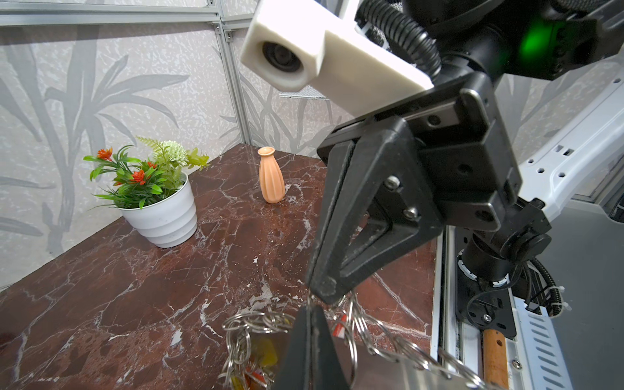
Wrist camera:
### Of the surface at [432, 175] and the surface at [305, 172], which lies nearer to the camera? Tell me briefly.
It's the surface at [432, 175].

### Give the depth of the surface at [89, 133] relative to the camera. A rough figure will do. Tell me briefly.
Estimated at 49 centimeters.

### How long would a straight line from the surface at [118, 369] to the surface at [571, 32] be? A rough figure will do. Tell me briefly.
Around 54 centimeters, point to point.

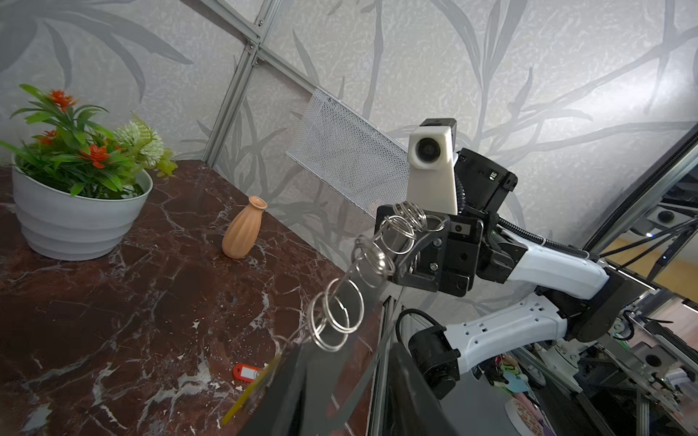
### Of the surface at [211, 90] and the surface at [458, 261], which lies nearer to the camera? Tell me briefly.
It's the surface at [458, 261].

### Give the depth of the surface at [145, 265] relative to the camera. A rough figure will do. Tell me briefly.
Estimated at 40 centimeters.

### How long would a straight line from the surface at [211, 90] to the surface at [301, 303] be? A rough figure will do. Tell me briefly.
Around 60 centimeters, point to point.

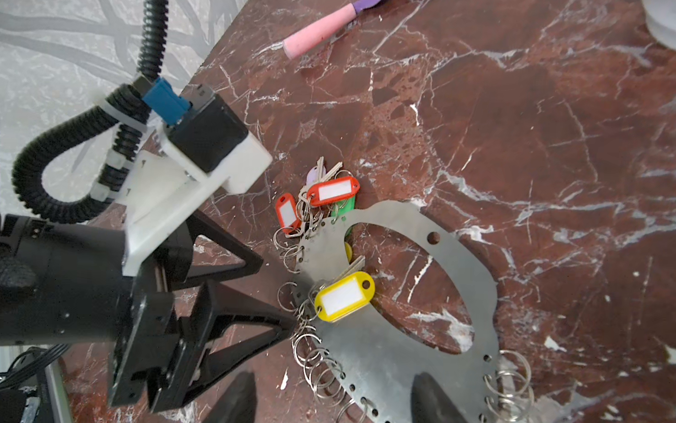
### Of the surface at [502, 235] and the surface at [386, 77], which lies nearer to the camera? Tell me briefly.
It's the surface at [502, 235].

### Give the depth of the surface at [505, 19] relative to the camera. A rough figure will do. Tell me briefly.
Estimated at 29 centimeters.

### How long would a straight line from the surface at [517, 140] to the surface at [467, 272] be? A rough figure will do. Tell me briefly.
Around 10 centimeters, point to point.

